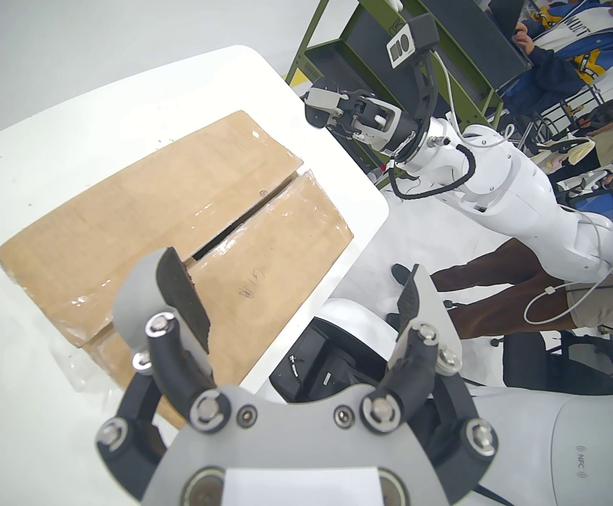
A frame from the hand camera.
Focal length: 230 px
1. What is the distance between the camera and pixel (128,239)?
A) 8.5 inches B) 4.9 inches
A)
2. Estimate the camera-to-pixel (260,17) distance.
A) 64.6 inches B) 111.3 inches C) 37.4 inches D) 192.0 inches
A)
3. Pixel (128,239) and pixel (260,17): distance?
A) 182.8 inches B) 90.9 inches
B)
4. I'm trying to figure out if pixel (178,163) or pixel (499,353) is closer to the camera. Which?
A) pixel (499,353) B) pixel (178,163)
B)
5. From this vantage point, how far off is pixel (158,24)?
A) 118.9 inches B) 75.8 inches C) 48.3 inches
C)
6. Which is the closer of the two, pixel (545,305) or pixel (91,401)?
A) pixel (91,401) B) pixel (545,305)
A)
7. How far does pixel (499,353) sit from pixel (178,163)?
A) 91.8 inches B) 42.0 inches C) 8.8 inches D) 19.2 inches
A)
